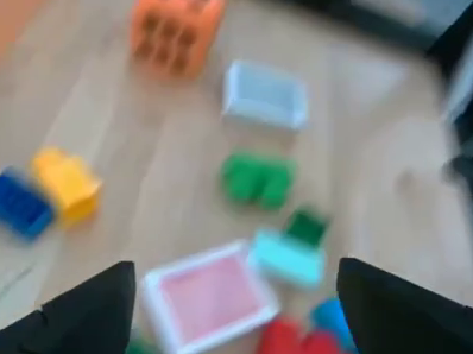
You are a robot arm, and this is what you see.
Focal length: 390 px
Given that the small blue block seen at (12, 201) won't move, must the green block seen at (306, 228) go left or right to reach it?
Left
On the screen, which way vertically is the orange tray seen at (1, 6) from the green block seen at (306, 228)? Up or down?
Up
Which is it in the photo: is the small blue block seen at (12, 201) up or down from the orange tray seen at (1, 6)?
Down
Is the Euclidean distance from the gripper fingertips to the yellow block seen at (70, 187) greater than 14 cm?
Yes
